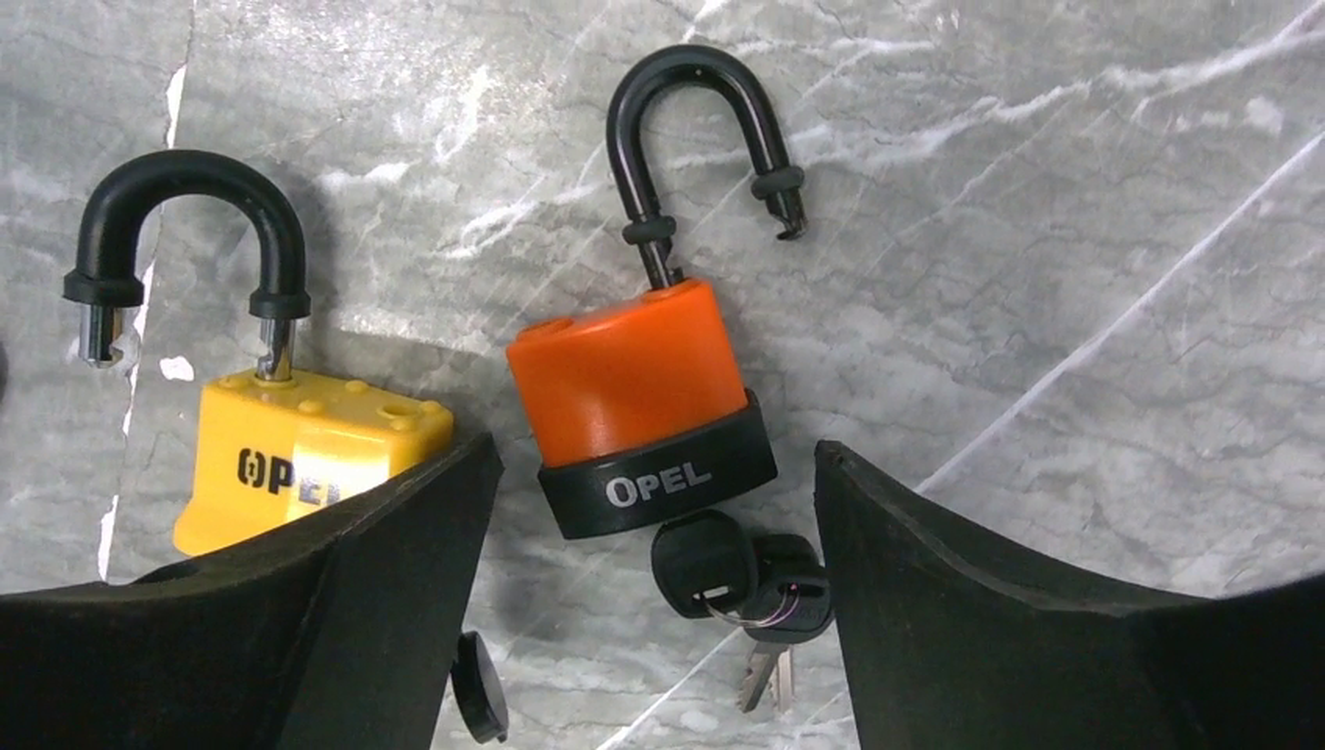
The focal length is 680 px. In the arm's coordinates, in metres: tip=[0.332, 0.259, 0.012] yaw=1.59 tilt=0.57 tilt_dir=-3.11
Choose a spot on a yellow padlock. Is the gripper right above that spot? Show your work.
Yellow padlock: at (310, 436)
Spot straight below the gripper: (648, 456)
Error right in the image ≈ -0.062 m
Error up in the image ≈ 0.014 m
Image right, in the arm's axes = (cos(yaw), sin(yaw)) = (cos(1.59), sin(1.59)) = (-0.019, 1.000)
Image up, in the arm's axes = (-sin(yaw), cos(yaw)) = (-1.000, -0.019)
Move = error right · image right + error up · image up = -0.062 · (-0.019, 1.000) + 0.014 · (-1.000, -0.019) = (-0.013, -0.062) m
Target = tip + move = (0.332, 0.259) + (-0.013, -0.062) = (0.319, 0.197) m
Length of the move = √((-0.013)² + (-0.062)²) = 0.063 m
Lined up (within 0.02 m)? 0.063 ≥ 0.02, so no
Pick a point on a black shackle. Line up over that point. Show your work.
Black shackle: at (163, 175)
Spot straight below the gripper: (648, 456)
Error right in the image ≈ -0.083 m
Error up in the image ≈ 0.061 m
Image right, in the arm's axes = (cos(yaw), sin(yaw)) = (cos(1.59), sin(1.59)) = (-0.019, 1.000)
Image up, in the arm's axes = (-sin(yaw), cos(yaw)) = (-1.000, -0.019)
Move = error right · image right + error up · image up = -0.083 · (-0.019, 1.000) + 0.061 · (-1.000, -0.019) = (-0.059, -0.084) m
Target = tip + move = (0.332, 0.259) + (-0.059, -0.084) = (0.273, 0.175) m
Length of the move = √((-0.059)² + (-0.084)²) = 0.103 m
Lined up to begin with (within 0.02 m)? 0.103 ≥ 0.02, so no
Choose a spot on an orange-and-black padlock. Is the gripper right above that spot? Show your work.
Orange-and-black padlock: at (641, 407)
Spot straight below the gripper: (648, 456)
Error right in the image ≈ -0.001 m
Error up in the image ≈ 0.017 m
Image right, in the arm's axes = (cos(yaw), sin(yaw)) = (cos(1.59), sin(1.59)) = (-0.019, 1.000)
Image up, in the arm's axes = (-sin(yaw), cos(yaw)) = (-1.000, -0.019)
Move = error right · image right + error up · image up = -0.001 · (-0.019, 1.000) + 0.017 · (-1.000, -0.019) = (-0.017, -0.001) m
Target = tip + move = (0.332, 0.259) + (-0.017, -0.001) = (0.315, 0.258) m
Length of the move = √((-0.017)² + (-0.001)²) = 0.017 m
Lined up (within 0.02 m)? 0.017 < 0.02, so yes
